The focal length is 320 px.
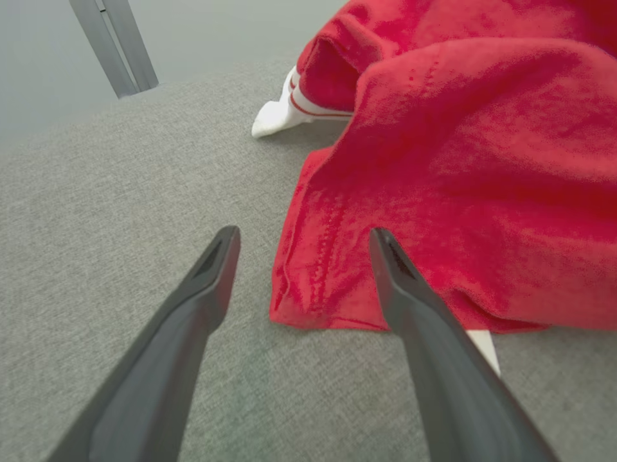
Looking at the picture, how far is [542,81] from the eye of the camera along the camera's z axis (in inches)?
3.36

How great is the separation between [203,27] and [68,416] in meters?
0.61

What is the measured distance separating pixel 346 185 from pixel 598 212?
7.5 cm

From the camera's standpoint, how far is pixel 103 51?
0.47 metres

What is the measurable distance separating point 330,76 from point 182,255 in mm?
103

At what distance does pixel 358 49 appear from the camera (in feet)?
0.36

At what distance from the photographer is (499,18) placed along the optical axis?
9.1 centimetres

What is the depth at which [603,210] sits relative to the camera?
9.3 centimetres

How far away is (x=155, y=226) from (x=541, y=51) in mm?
164

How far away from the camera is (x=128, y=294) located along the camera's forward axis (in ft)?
0.43

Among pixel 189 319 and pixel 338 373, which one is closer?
pixel 189 319

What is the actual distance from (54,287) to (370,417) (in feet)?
0.47

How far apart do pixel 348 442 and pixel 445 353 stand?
5.8 cm

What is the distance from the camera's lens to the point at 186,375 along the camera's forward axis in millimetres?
66

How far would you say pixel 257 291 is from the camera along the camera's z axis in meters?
0.13

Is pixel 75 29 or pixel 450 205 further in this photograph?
pixel 75 29

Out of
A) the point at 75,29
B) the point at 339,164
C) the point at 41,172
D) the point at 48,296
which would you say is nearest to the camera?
the point at 339,164

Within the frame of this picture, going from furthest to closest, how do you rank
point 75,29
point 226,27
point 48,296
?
point 226,27 → point 75,29 → point 48,296

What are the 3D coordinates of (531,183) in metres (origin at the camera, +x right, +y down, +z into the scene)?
(0.067, -0.014, 0.095)

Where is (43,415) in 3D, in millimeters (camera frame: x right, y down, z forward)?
(-94, 66, 105)

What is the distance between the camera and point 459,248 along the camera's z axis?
118 millimetres

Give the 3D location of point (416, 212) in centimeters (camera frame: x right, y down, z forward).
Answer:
(3.9, -0.7, 11.6)

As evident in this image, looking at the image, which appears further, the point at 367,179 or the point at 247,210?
the point at 247,210
